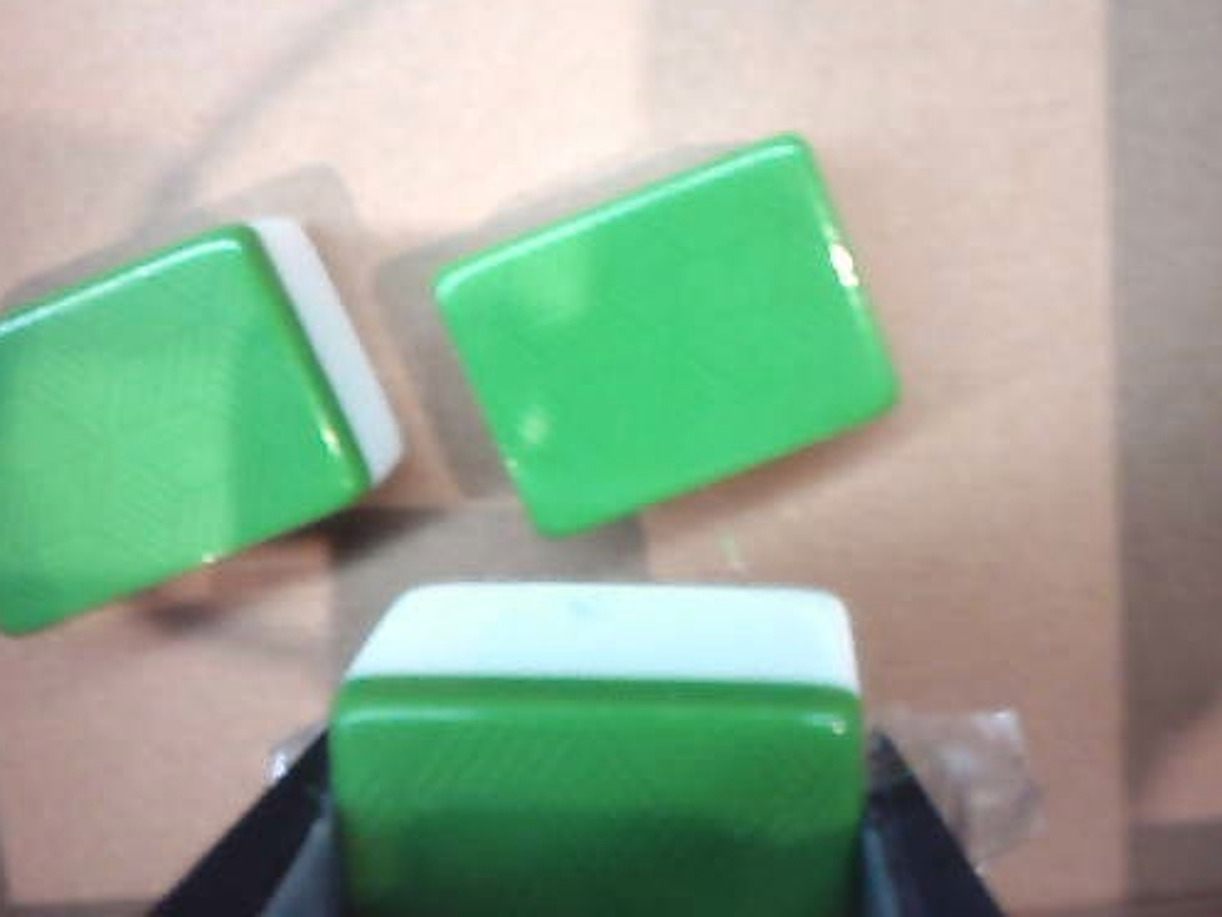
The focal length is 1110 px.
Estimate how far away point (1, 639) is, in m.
0.14
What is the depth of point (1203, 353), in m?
0.15
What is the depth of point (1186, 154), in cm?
14.3
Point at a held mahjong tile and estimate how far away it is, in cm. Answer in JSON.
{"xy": [599, 748], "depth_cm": 8.4}
